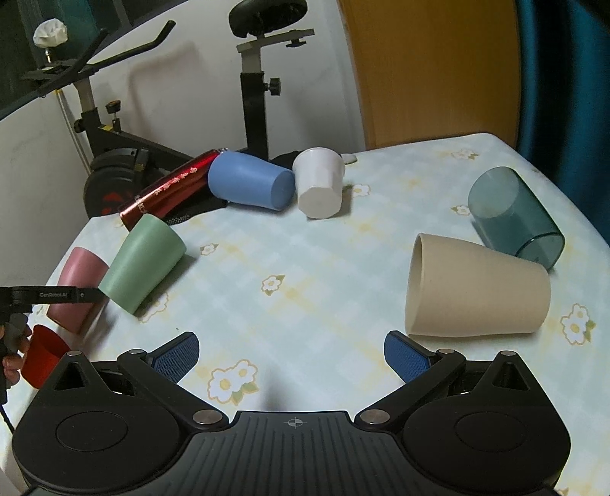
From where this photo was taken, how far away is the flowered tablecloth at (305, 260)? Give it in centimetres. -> roughly 28.5 cm
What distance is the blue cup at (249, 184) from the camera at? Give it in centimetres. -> roughly 33.5 cm
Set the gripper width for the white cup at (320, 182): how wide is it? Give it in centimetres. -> roughly 5.3 cm
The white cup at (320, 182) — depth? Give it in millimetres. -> roughly 291 mm
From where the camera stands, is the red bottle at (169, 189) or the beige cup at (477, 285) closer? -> the beige cup
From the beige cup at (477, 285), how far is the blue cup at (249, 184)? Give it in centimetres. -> roughly 27.3 cm
